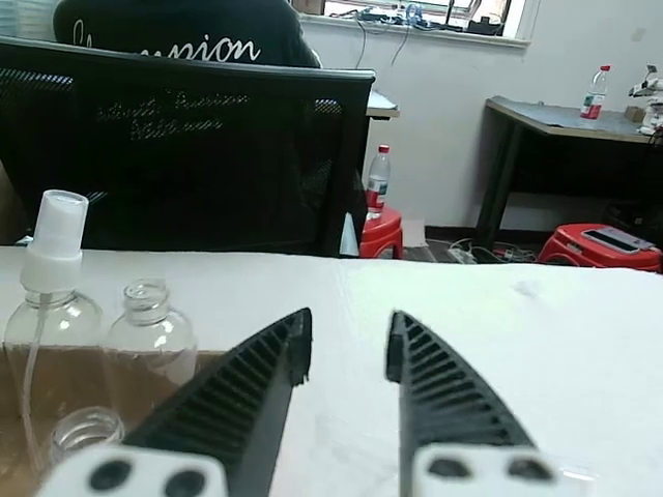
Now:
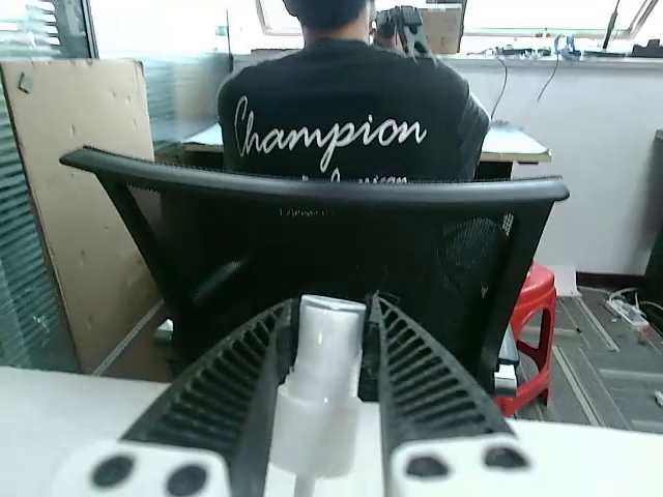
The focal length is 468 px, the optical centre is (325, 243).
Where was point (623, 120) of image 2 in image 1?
[460, 89]
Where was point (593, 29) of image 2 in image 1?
[439, 5]
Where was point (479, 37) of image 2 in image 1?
[342, 4]
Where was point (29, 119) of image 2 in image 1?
out of view
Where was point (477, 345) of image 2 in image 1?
[319, 232]
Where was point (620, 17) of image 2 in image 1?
out of view
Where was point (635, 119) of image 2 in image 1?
[470, 88]
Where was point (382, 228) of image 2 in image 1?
[233, 112]
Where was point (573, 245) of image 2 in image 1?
[420, 200]
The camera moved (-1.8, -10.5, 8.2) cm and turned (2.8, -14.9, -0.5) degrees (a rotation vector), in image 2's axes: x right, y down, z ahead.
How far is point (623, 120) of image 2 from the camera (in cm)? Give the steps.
In image 1: (460, 89)
Lens distortion: small
Without the rotation = (460, 89) rotated by (-2.8, 14.9, 0.5) degrees = (604, 99)
Disparity in y = 99 - 120 = -21 px
Pixels from centre = 99 - 243 = -144 px
Depth = (focal length * move down - pixels from centre * move ahead) / disparity = (468 * (-10.5) - (-144) * 8.2) / (-21) = (-4914 - (-1180.8)) / (-21) = -3733.2 / (-21) = 177.8 cm
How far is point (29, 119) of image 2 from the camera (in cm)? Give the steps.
In image 1: out of view, so can't triangulate
Estimated depth: about 92.9 cm
